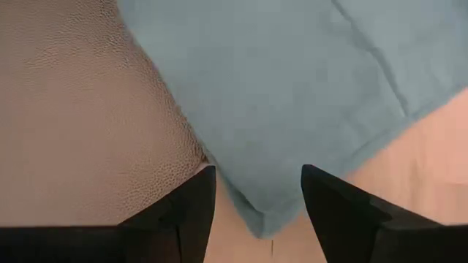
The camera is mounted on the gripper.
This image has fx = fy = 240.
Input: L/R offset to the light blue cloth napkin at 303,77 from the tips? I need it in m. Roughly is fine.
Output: From here, 0.03 m right.
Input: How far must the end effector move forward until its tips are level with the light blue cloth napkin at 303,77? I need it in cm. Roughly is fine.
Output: 5 cm along the approach axis.
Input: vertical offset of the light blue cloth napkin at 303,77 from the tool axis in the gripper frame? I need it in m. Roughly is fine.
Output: Go 0.04 m up.
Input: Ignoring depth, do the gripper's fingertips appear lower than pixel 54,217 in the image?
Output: No.
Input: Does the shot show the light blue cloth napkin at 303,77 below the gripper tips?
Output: No.
